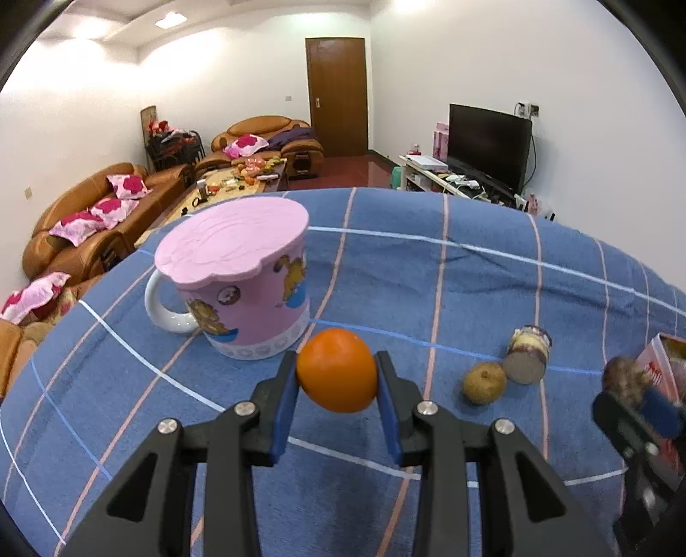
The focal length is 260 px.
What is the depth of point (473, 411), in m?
0.131
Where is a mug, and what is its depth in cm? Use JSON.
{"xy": [234, 262], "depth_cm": 12.1}
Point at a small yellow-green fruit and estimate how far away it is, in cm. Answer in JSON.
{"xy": [484, 384], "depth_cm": 12.5}
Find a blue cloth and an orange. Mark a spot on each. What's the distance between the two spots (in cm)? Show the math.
Blue cloth: at (406, 248), depth ≈ 21.4 cm
Orange: at (334, 366), depth ≈ 9.8 cm
Offset across the image ≈ 8.9 cm
Depth offset = 21.4 − 9.8 = 11.6 cm
Distance = √(offset across the image² + depth offset²) = √(8.9² + 11.6²) = 14.6 cm
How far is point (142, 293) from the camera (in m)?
0.196
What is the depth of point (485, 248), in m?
0.193
